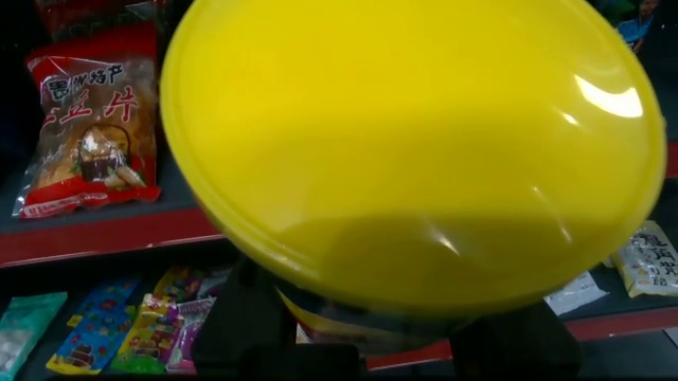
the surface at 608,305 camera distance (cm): 67.7
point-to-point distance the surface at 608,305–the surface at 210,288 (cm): 83.5
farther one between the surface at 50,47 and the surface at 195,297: surface at 195,297
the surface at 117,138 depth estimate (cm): 42.5
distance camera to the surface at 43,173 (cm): 43.5
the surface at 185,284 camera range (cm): 81.8
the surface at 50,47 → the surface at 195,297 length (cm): 53.6
